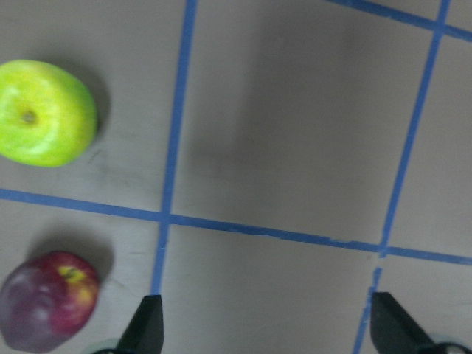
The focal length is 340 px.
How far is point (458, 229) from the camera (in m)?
0.388
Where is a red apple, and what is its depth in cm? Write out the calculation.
Position in the image: (49, 294)
Edge pixels: (22, 264), (70, 336)
Size in pixels = sqrt((70 - 22)^2 + (336 - 264)^2) = 87 px
Actual size ≈ 7.3 cm
Distance from the camera = focal length * actual size / size in pixels = 340 * 7.3 / 87 = 28.5 cm
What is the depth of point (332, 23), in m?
0.322
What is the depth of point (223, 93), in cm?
32.1
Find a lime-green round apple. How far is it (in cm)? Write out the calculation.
Position in the image: (48, 110)
Edge pixels: (48, 63), (48, 166)
Size in pixels = 166 - 63 = 103 px
Actual size ≈ 7.7 cm
Distance from the camera = focal length * actual size / size in pixels = 340 * 7.7 / 103 = 25.4 cm
